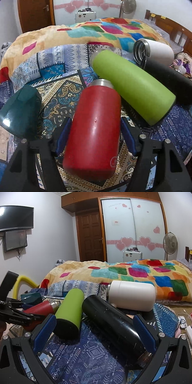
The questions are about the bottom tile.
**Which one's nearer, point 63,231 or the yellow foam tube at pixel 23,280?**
The yellow foam tube at pixel 23,280.

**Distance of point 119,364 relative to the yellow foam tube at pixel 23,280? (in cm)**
147.4 centimetres.

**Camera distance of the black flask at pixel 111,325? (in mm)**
150 millimetres.

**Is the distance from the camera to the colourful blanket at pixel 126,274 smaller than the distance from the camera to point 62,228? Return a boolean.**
True

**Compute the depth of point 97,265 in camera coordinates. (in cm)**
99.1 centimetres.

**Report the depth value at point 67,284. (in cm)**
55.3 centimetres.

